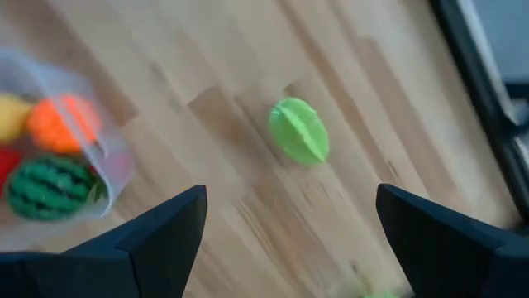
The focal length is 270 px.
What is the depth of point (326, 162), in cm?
31.5
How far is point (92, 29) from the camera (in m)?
0.25
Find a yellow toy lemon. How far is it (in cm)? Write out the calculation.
Location: (15, 108)
Endpoints: (16, 96), (16, 139)
Span in pixels = 139 - 96 = 43 px
True span ~ 3.7 cm
Depth = focal length * true span / span in pixels = 270 * 3.7 / 43 = 23.2 cm
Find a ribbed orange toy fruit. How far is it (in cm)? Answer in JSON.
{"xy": [54, 137], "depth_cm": 21.9}
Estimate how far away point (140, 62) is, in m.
0.26
